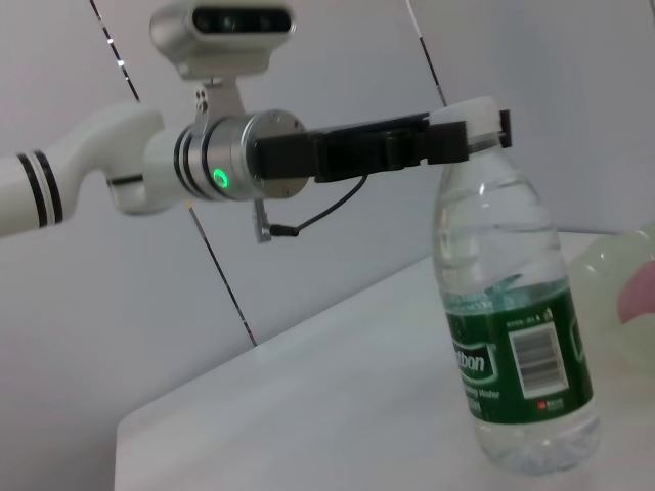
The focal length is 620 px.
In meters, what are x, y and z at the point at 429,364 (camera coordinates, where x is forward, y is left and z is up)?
(0.596, -0.091, -0.113)

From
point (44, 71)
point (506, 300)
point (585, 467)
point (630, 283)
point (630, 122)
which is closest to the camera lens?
point (506, 300)

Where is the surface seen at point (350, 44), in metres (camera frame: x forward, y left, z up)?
(0.856, -0.022, 0.279)

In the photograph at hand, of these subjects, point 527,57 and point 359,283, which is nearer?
point 527,57

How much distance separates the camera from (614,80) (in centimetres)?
60.5

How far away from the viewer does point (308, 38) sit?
839 millimetres

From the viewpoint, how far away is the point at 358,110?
874 millimetres

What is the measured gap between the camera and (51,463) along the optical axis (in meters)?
0.818

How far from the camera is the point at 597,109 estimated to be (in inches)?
25.31

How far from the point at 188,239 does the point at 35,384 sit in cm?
26.5

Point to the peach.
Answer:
(641, 292)

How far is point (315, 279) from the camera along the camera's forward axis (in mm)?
902

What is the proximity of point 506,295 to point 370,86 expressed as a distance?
61.9 centimetres

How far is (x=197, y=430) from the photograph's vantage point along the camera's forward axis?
0.678 m

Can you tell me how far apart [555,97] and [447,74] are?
0.685ft

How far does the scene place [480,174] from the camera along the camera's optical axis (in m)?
0.311

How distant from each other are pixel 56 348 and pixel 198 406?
21.2 cm

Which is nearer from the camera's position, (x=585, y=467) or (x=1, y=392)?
(x=585, y=467)
